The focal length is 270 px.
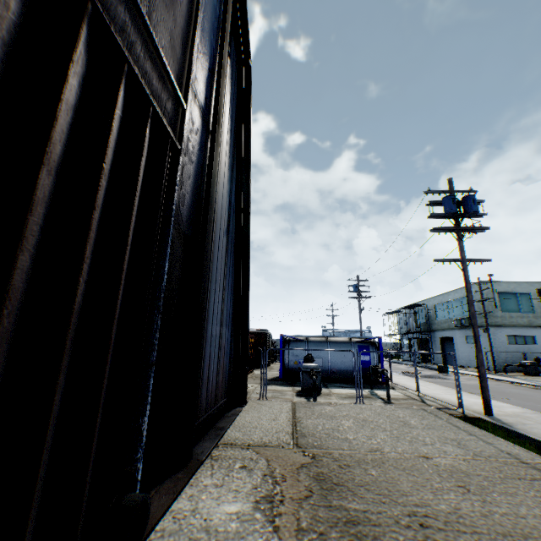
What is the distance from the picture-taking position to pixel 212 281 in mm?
6035

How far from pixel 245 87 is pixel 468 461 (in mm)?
11271

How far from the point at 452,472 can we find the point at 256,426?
3.77 meters

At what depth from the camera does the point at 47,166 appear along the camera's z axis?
174cm

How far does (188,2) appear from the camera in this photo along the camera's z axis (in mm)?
4109

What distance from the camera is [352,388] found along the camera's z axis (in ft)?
50.8

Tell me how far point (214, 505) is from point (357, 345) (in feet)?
55.2

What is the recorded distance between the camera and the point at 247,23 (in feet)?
27.5

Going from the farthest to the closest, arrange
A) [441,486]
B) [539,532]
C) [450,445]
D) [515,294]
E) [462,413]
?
1. [515,294]
2. [462,413]
3. [450,445]
4. [441,486]
5. [539,532]

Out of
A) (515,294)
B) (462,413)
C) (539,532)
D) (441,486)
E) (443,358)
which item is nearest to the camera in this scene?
(539,532)

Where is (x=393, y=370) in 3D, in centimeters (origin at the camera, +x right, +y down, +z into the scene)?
(1375, 1120, 3023)

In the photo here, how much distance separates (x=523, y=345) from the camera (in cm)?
2959

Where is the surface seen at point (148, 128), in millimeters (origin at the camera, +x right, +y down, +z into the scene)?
(-1326, -1546, 2936)

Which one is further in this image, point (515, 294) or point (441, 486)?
point (515, 294)

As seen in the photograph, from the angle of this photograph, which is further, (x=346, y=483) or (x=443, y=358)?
(x=443, y=358)

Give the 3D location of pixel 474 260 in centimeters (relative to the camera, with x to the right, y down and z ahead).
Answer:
(878, -42, 1163)

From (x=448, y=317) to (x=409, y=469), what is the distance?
4090cm

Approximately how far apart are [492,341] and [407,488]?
35057 mm

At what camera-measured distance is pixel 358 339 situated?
62.2ft

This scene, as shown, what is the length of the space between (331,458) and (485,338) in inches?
1395

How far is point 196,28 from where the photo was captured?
4.29 m

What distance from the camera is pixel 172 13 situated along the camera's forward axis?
3.54 m
